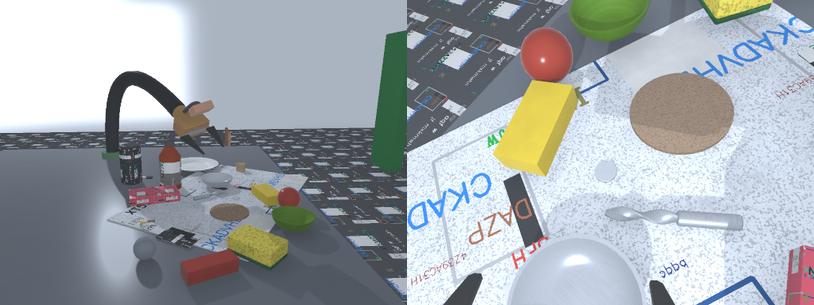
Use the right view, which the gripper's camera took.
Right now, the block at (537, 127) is 17.9 centimeters from the gripper tips.
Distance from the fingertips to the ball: 23.1 centimeters.
